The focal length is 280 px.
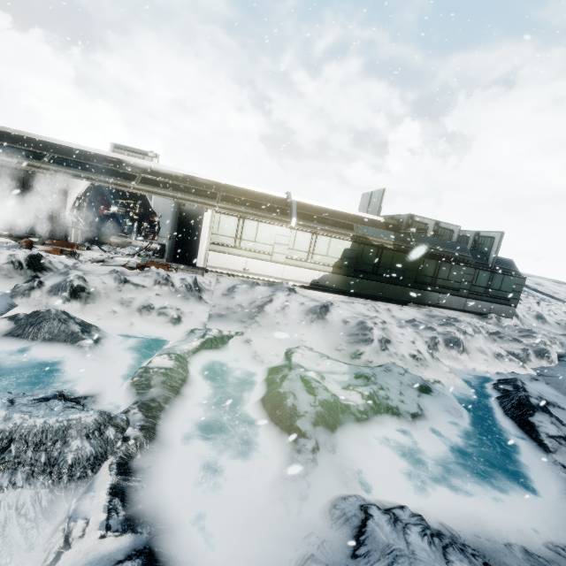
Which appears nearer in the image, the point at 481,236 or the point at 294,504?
the point at 294,504

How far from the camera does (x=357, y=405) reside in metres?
5.97

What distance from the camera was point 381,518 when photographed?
136 inches

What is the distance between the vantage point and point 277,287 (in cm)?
1162

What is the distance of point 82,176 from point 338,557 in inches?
580

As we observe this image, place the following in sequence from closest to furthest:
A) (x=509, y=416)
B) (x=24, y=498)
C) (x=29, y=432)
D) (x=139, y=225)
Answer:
1. (x=24, y=498)
2. (x=29, y=432)
3. (x=509, y=416)
4. (x=139, y=225)

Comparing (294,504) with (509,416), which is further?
(509,416)

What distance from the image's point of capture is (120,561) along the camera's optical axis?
2.61 m

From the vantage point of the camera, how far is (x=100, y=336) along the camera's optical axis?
22.7 ft

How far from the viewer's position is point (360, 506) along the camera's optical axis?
3.72 meters

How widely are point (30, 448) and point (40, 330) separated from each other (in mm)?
3854

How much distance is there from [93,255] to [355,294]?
1214 centimetres

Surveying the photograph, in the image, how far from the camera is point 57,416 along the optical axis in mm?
3715

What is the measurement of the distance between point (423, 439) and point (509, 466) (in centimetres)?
187

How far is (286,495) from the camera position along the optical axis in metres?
3.82

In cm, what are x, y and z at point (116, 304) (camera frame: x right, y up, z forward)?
(-491, -64, 834)

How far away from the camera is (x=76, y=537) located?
2.78 m

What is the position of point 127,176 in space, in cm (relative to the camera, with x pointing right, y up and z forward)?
(-916, 629, 1670)

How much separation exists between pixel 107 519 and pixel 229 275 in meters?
10.9

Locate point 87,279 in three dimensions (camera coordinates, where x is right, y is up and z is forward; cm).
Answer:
(-596, 12, 861)

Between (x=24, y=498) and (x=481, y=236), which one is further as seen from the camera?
(x=481, y=236)

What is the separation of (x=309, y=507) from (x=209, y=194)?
17.0 m

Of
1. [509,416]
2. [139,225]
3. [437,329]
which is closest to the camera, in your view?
[509,416]
